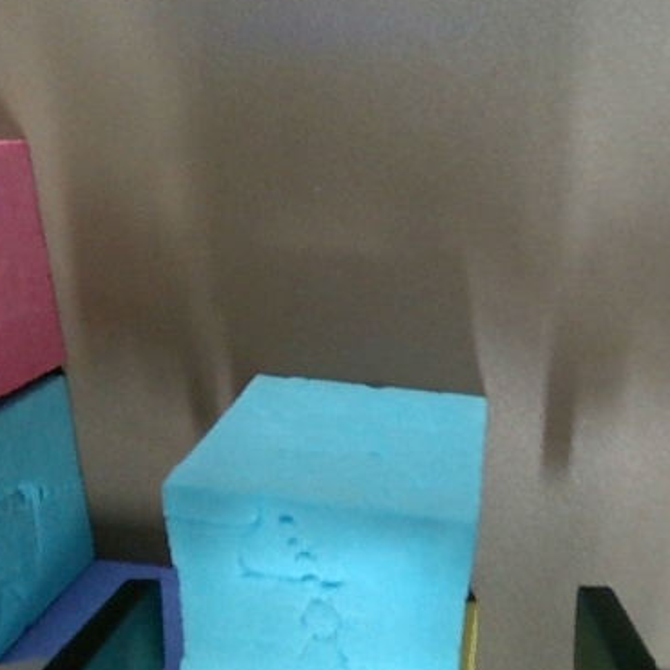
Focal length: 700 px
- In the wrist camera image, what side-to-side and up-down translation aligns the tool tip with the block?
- Jog 0.6cm to the left and 2.3cm up.
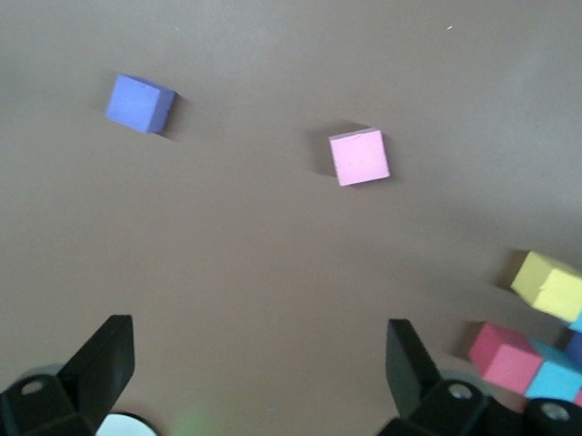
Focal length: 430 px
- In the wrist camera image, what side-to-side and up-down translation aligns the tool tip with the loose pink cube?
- Jog 10.0cm to the right and 5.8cm up.
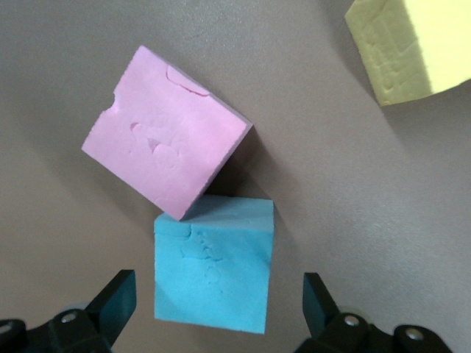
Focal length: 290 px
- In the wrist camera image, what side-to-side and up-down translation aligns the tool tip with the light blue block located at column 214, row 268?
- Jog 0.2cm to the left and 1.7cm up.
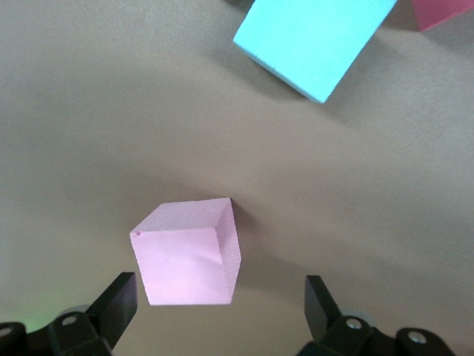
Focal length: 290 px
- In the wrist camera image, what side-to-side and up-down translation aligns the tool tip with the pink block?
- Jog 2.3cm to the left and 1.1cm up.
